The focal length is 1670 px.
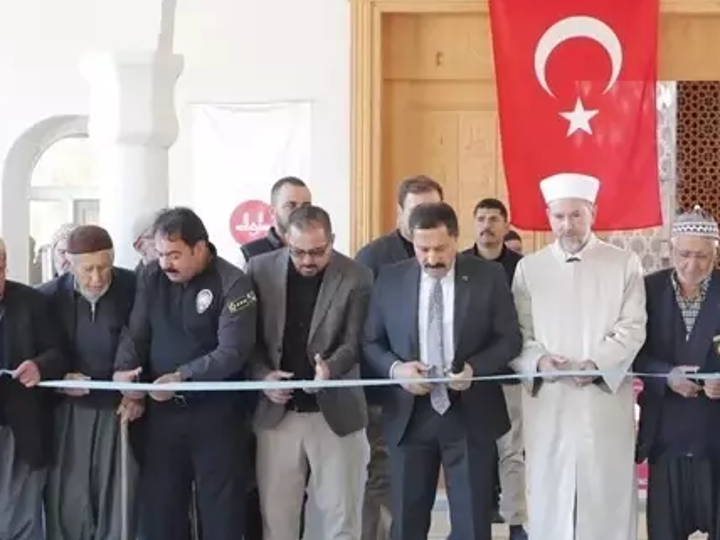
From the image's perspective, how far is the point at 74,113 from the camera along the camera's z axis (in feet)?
33.6

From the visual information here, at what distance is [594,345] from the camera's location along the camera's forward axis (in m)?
5.94

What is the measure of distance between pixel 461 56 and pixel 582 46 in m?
0.93

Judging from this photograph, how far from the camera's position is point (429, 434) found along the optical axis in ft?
19.4

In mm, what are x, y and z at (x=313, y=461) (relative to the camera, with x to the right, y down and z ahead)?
(-168, 710, 6185)

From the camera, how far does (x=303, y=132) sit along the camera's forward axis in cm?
1006

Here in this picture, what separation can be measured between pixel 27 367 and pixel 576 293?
1.95 m

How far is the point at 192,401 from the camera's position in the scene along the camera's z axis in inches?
238

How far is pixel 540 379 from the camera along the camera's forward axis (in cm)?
595

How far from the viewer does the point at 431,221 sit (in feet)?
19.2

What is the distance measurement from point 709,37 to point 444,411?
4.84 metres

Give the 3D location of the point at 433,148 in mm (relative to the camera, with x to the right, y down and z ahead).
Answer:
(455, -742, 10289)

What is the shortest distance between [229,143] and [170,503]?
434 centimetres

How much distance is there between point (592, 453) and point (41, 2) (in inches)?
222

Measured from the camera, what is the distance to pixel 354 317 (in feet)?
20.2

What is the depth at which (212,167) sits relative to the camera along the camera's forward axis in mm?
10106

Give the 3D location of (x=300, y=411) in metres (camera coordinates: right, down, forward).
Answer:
(-0.22, 0.52, 6.15)

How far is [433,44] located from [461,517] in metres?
4.84
